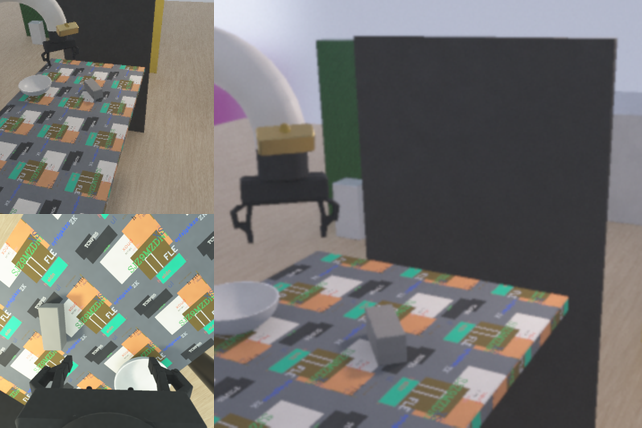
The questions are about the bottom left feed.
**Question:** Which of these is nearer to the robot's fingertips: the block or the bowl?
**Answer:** The block

